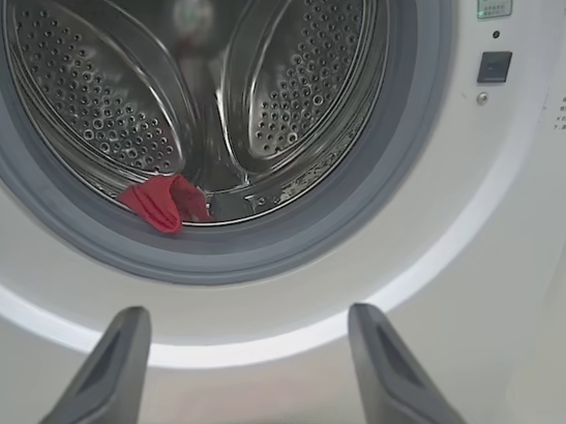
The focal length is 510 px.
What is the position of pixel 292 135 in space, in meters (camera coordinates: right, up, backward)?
(0.007, 0.060, -0.410)

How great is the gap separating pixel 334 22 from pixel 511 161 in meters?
0.164

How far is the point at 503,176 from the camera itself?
393 millimetres

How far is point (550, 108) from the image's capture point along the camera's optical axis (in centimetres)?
37.0

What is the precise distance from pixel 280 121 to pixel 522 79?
171 mm

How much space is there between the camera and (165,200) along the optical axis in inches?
15.74

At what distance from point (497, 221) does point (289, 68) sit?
0.655 feet

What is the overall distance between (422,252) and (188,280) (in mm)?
192

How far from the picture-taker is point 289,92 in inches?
15.67

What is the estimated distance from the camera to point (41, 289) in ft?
1.234

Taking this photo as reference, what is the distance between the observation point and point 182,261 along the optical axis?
392 millimetres

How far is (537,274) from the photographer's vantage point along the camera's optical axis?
0.447 m

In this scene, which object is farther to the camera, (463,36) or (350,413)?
(350,413)

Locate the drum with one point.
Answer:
(200, 56)

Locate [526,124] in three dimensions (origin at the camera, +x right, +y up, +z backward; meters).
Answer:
(0.171, 0.061, -0.378)

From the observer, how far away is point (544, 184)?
40.1 cm
